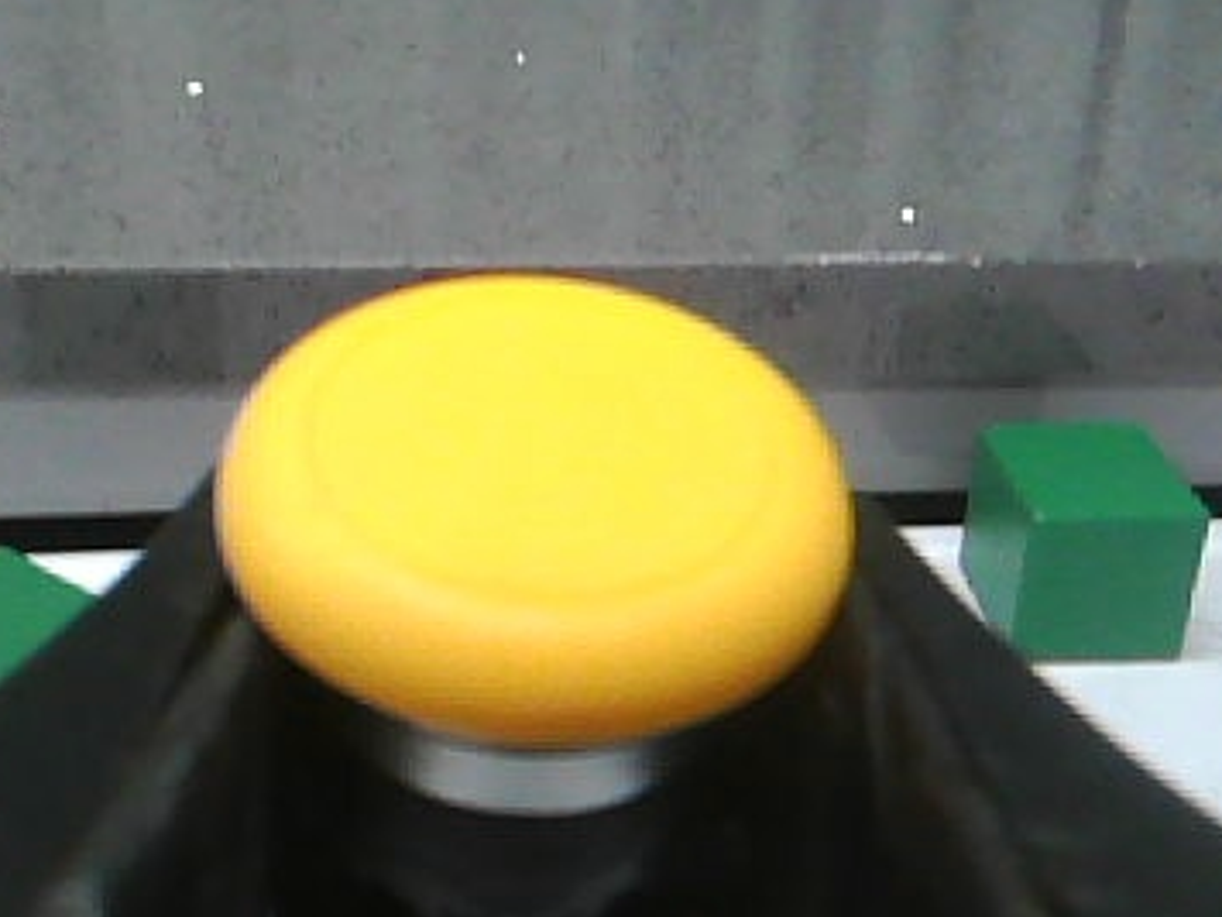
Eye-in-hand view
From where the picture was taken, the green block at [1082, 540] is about 17.7 in away.
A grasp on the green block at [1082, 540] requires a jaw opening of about 2.6 in.
